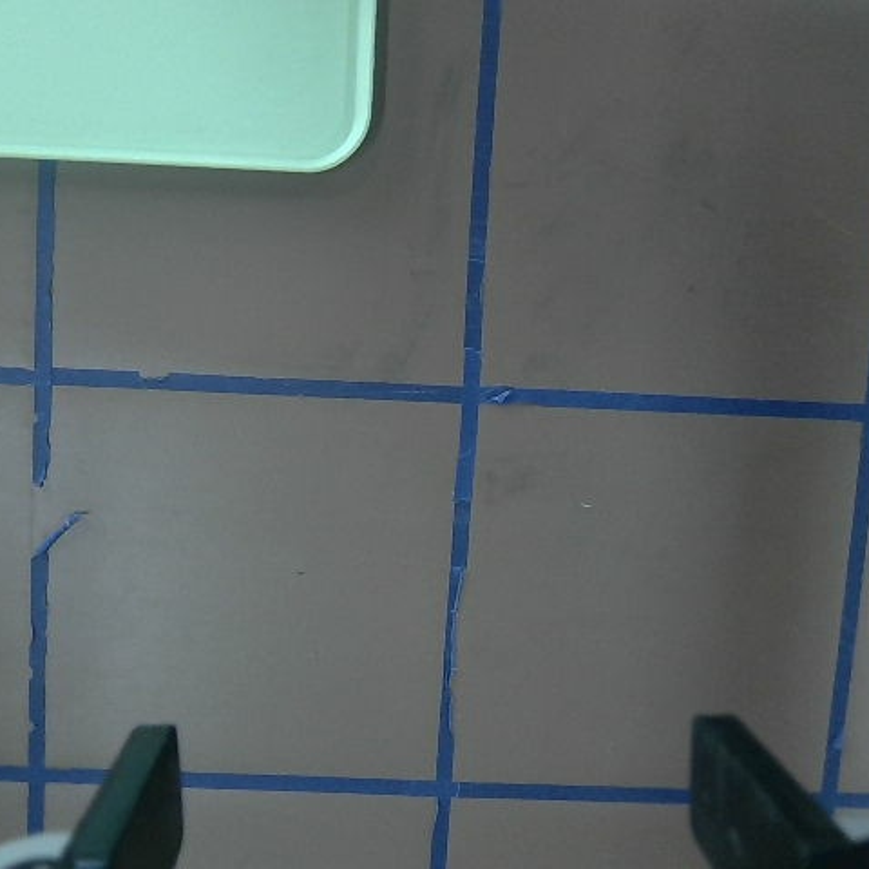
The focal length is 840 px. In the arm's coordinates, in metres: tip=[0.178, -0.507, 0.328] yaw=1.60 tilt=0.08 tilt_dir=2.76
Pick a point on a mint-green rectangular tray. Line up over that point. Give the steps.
Mint-green rectangular tray: at (185, 82)
Spot straight below the gripper: (376, 519)
Error right in the image ≈ -0.100 m
Error up in the image ≈ 0.244 m
Image right, in the arm's axes = (cos(yaw), sin(yaw)) = (cos(1.60), sin(1.60)) = (-0.029, 1.000)
Image up, in the arm's axes = (-sin(yaw), cos(yaw)) = (-1.000, -0.029)
Move = error right × image right + error up × image up = -0.100 × (-0.029, 1.000) + 0.244 × (-1.000, -0.029) = (-0.241, -0.107) m
Target = tip + move = (0.178, -0.507) + (-0.241, -0.107) = (-0.063, -0.614) m
Distance to move = √((-0.241)² + (-0.107)²) = 0.264 m
Lined up to begin with (within 0.02 m)? 0.264 ≥ 0.02, so no
